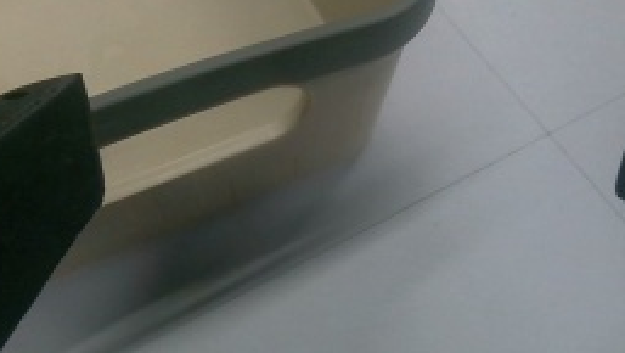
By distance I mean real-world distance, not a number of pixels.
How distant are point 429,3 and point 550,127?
0.109m

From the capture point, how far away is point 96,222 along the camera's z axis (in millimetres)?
160

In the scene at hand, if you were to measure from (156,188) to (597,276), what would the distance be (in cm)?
15.9

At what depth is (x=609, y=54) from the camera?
0.243 metres

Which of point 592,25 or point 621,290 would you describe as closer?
point 621,290

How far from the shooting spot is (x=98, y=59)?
0.776 ft

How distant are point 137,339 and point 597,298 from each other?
162 millimetres

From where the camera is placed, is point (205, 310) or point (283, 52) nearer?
point (283, 52)

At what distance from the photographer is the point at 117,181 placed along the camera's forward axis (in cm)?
15.5

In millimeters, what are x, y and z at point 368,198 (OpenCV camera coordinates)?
(22, 8, 207)

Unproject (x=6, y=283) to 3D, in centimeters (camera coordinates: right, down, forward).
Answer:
(-3.9, 1.4, 6.9)

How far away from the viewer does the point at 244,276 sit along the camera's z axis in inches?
7.56

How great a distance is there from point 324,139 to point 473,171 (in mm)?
68

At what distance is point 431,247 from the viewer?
199 mm

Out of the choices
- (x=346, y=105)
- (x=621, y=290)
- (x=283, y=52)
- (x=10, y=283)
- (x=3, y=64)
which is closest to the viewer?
(x=10, y=283)

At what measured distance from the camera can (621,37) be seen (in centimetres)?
24.8

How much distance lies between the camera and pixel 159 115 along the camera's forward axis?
0.128 m

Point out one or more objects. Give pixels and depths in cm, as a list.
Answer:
- beige grey-rimmed plastic tub [319,47]: 13.2 cm
